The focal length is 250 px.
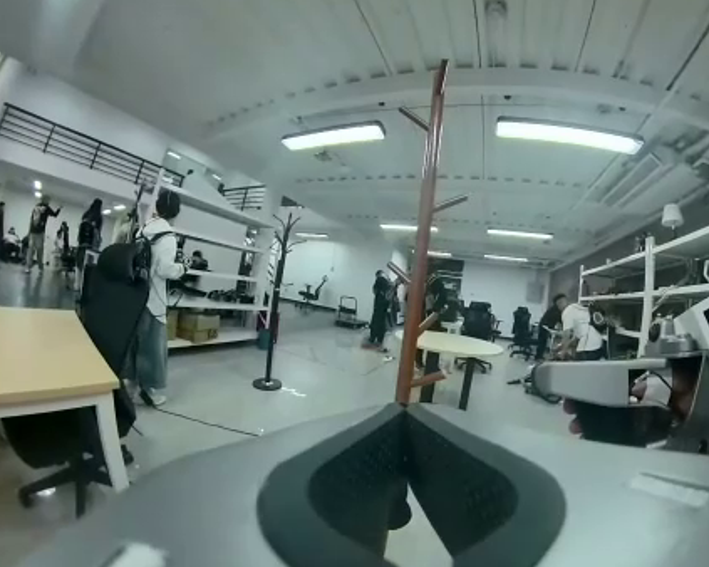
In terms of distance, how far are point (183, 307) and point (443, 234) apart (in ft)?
15.817

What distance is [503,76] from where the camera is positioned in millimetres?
1334

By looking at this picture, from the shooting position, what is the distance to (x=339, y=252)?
5922mm

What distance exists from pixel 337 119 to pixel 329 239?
347.8 cm

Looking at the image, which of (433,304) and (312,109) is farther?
(433,304)

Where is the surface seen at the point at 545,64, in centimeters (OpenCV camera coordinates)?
(127.9, -160.1, 114.3)

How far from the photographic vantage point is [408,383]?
49.8cm

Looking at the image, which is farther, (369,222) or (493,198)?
(369,222)

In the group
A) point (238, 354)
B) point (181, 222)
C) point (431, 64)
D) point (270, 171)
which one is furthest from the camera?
point (181, 222)

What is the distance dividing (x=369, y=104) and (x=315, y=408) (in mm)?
2885

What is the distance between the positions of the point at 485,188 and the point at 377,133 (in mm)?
2142

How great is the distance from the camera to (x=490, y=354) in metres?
1.776

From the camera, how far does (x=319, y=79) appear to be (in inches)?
77.07

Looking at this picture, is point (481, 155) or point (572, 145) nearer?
point (572, 145)

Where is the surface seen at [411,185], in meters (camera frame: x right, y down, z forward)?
(0.858, -1.548, 3.749)

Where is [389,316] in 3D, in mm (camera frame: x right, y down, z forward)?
(653, 620, 4722)

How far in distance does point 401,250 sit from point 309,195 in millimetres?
2254

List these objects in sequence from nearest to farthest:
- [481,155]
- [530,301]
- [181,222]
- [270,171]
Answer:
[481,155] < [270,171] < [530,301] < [181,222]

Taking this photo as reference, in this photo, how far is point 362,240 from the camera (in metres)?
5.785

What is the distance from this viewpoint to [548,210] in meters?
3.441

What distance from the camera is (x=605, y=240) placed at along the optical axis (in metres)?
3.313

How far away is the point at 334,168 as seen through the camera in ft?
12.579

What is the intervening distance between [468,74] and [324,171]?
289.7 cm
